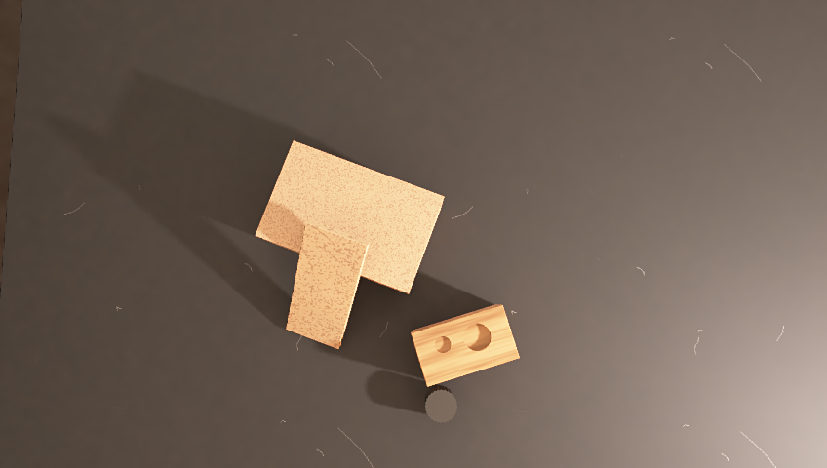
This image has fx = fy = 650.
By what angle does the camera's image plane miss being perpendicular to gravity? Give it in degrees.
6°
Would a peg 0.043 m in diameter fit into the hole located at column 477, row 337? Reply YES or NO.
NO
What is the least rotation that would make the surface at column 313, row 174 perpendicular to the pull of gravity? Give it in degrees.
0°
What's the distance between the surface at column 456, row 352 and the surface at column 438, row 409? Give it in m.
0.052 m
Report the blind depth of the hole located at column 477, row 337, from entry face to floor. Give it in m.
0.005 m
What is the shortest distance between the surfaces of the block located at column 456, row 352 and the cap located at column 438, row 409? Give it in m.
0.007 m
